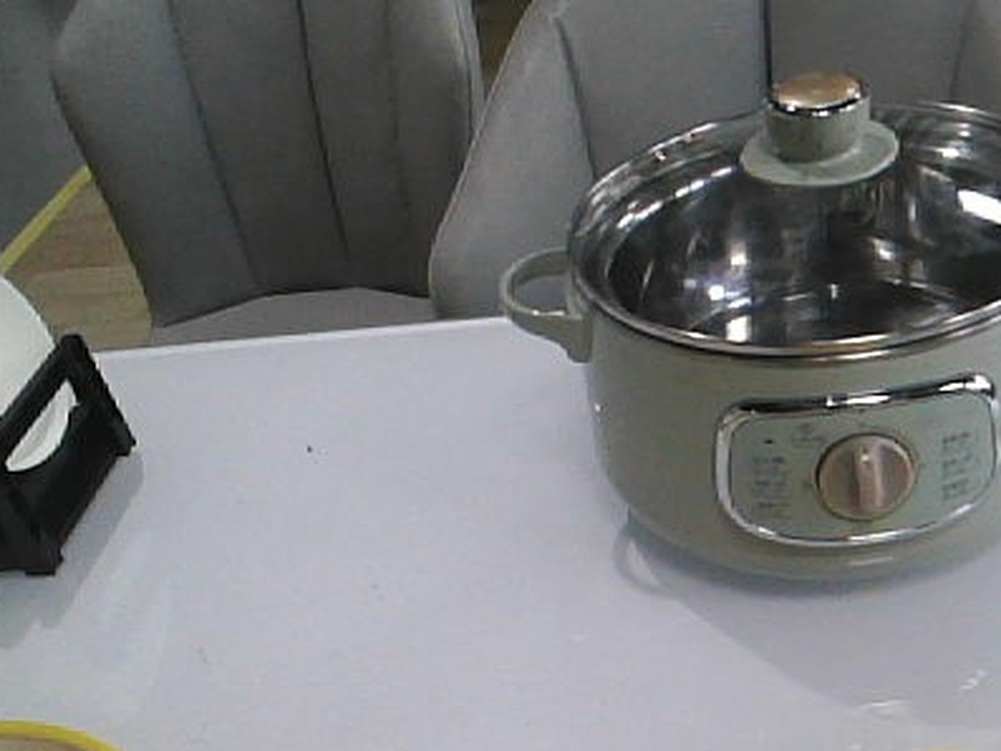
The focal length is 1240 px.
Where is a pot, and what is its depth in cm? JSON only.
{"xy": [888, 447], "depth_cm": 50.6}
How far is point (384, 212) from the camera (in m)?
1.429
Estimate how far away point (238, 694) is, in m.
0.584
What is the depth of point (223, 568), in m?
0.655
